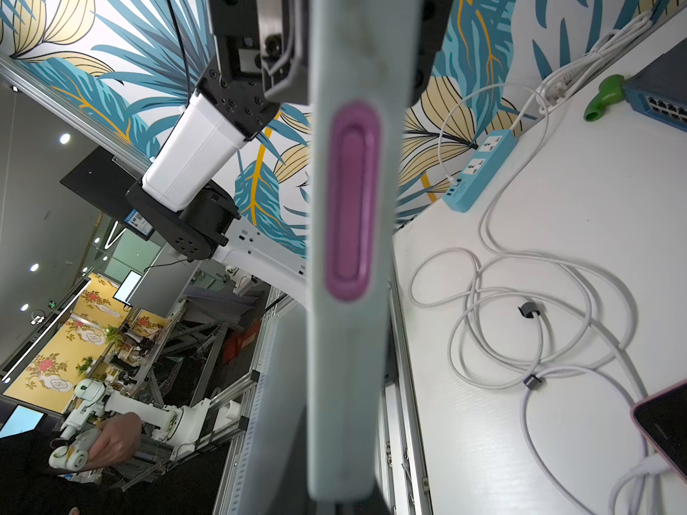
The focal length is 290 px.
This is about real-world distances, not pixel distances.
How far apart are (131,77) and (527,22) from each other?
76.6 centimetres

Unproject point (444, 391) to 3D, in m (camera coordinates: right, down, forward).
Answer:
(0.141, 0.176, 0.423)

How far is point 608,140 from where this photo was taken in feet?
1.416

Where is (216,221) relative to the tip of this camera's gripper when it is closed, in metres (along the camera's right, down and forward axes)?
(-0.165, -0.094, 0.279)

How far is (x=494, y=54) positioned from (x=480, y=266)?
14.78 inches

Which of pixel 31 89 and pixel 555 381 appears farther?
pixel 31 89

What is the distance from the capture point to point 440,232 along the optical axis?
1.967ft

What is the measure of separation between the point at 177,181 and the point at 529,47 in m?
0.636

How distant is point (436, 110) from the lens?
61.2 cm

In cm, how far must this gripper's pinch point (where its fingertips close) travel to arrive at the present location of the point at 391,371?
43.7

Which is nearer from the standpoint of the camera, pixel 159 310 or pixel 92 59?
pixel 92 59

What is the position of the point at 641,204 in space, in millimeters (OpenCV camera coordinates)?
(347, -58, 362)

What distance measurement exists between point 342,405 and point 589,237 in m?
0.456

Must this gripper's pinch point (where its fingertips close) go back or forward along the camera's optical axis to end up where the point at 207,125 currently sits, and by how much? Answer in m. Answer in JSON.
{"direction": "forward", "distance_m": 0.173}

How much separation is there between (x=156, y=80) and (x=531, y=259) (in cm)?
75.0

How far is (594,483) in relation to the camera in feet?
0.905

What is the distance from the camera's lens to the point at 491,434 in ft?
1.162

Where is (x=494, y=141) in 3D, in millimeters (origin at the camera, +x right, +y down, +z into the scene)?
(285, -207, 569)

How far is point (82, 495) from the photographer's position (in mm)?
847

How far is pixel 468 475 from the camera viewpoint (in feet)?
1.152

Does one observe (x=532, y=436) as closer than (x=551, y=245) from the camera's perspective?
Yes

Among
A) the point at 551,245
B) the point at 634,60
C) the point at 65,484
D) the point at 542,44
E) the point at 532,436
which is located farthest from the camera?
the point at 65,484

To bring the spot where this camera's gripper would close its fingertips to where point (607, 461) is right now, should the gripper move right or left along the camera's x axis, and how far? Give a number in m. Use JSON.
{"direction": "right", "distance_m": 0.240}

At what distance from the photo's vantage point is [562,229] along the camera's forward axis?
41.6 cm

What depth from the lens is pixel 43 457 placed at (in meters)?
0.848

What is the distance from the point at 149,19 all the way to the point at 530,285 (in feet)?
2.509

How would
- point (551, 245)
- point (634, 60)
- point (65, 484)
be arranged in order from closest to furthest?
point (551, 245) < point (634, 60) < point (65, 484)
